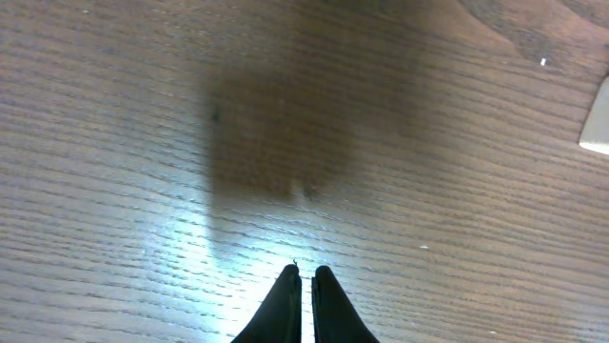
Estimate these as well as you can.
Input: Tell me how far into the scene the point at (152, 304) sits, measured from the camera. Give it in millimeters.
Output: 124 mm from the camera.
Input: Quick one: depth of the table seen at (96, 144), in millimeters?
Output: Looks like 110 mm.
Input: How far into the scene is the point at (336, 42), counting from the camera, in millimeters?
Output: Looks like 112 mm.
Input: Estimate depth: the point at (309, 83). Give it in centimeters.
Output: It's 11.4 cm away.
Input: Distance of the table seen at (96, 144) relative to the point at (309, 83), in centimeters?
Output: 8.0 cm
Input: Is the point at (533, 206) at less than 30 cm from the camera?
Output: Yes
